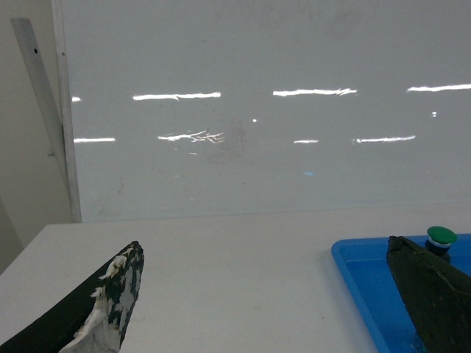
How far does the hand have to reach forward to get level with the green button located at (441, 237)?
25.9 centimetres

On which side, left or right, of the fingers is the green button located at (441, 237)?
right

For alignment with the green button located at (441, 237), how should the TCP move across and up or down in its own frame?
28.2 centimetres right, 21.5 centimetres down

